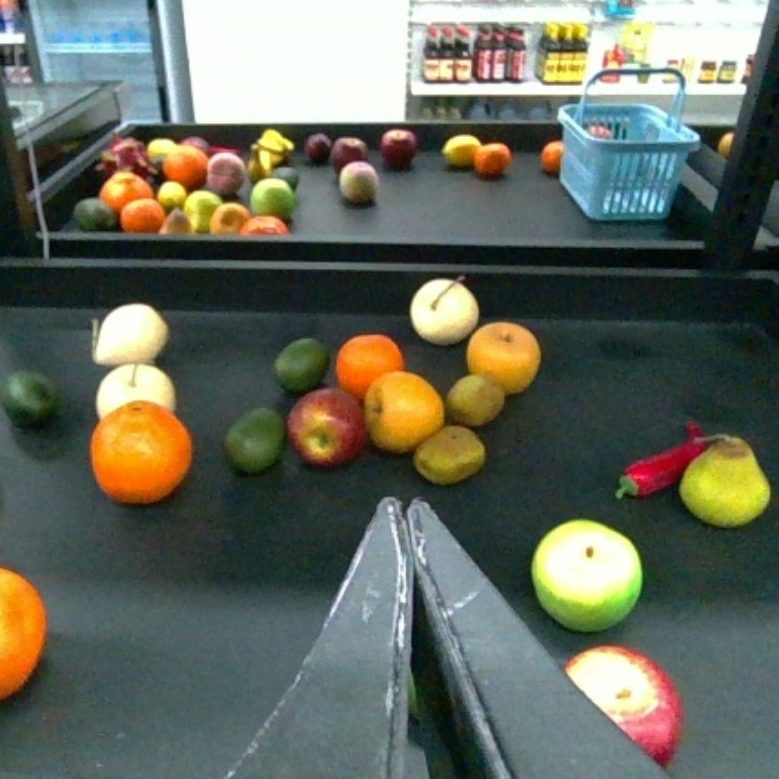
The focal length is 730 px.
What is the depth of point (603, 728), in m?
0.061
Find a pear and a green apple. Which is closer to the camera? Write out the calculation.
Pear: at (725, 483), depth: about 65.8 cm
Green apple: at (588, 572), depth: about 56.0 cm
Compare the depths: 56.0 < 65.8
Closer to the camera: green apple
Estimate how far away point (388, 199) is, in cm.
151.7
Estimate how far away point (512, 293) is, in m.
1.028
